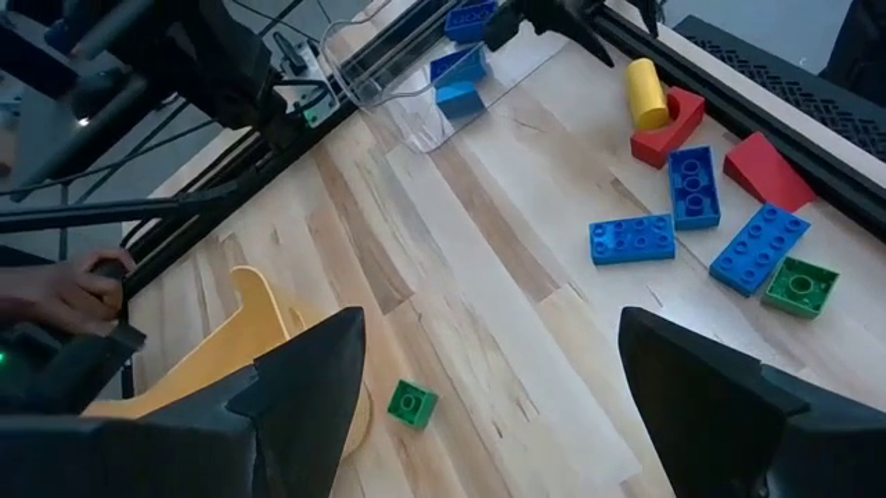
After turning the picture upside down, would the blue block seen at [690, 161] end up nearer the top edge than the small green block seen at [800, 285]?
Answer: No.
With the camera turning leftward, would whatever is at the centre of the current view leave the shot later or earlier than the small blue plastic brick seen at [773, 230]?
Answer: Later.
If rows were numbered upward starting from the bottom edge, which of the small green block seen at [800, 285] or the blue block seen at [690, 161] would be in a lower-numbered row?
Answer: The small green block.
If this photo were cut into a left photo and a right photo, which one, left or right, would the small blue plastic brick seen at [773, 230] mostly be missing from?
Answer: Left.
